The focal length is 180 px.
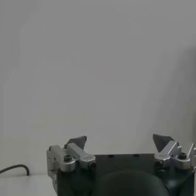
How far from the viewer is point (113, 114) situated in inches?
22.66

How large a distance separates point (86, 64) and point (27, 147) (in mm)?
315

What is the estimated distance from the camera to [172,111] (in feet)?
1.930

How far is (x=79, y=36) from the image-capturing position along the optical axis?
1.922ft

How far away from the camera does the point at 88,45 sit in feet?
1.922

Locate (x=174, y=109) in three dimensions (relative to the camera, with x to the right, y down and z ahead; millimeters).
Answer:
(268, 42, 589)

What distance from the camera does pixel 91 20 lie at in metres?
0.592

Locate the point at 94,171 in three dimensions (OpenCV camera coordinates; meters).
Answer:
(-0.003, 0.059, 0.141)

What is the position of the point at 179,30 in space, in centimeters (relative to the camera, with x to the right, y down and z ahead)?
(29.6, -24.6, 61.4)

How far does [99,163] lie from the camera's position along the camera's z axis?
0.154 meters

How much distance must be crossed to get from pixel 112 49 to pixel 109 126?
254 mm

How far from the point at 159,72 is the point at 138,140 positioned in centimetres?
24.5

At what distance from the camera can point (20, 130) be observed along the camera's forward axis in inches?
21.92

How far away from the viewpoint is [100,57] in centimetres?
58.6

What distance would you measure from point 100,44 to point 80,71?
114 mm

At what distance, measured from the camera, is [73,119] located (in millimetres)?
567

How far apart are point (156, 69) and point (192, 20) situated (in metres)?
0.238

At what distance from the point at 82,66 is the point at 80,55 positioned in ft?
0.122
